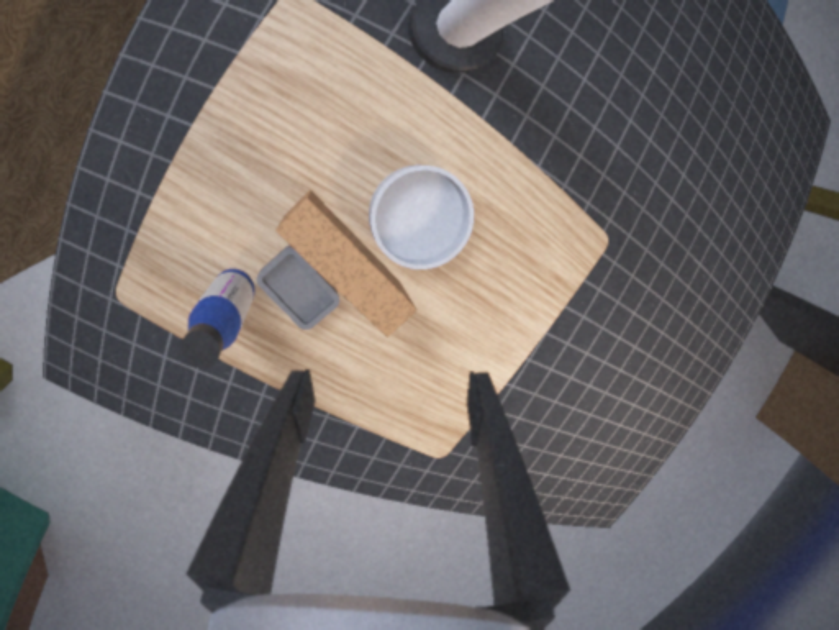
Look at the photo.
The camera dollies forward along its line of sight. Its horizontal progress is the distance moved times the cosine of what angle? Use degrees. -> 64°
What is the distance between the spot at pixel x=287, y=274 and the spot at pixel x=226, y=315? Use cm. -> 10.4 cm
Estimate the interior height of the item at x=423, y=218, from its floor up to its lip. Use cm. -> 2.1 cm
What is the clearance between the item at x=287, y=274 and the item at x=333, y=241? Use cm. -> 1.3 cm
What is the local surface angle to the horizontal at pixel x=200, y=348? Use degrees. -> 0°
